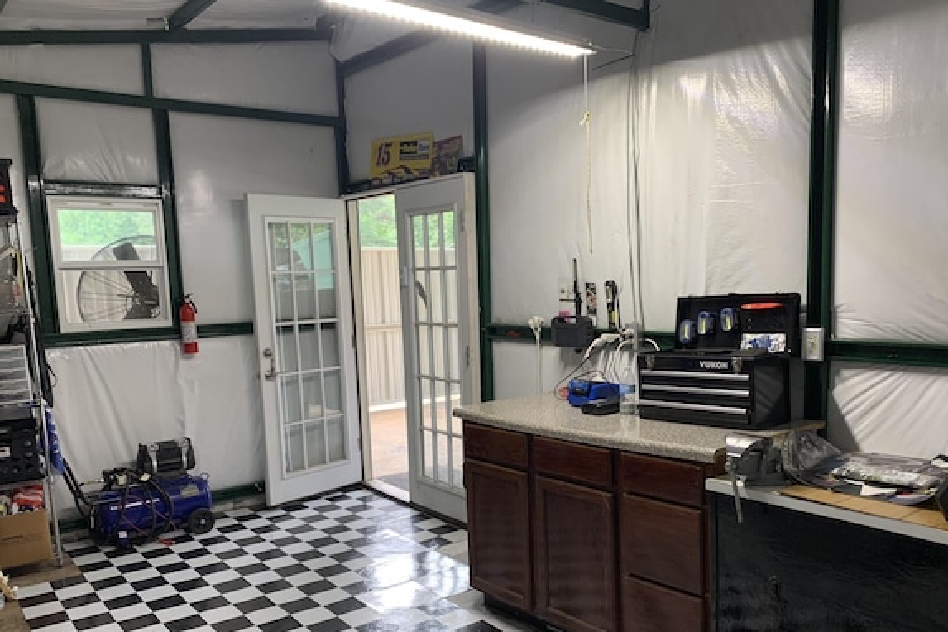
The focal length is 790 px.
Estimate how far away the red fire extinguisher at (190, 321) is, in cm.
514.5
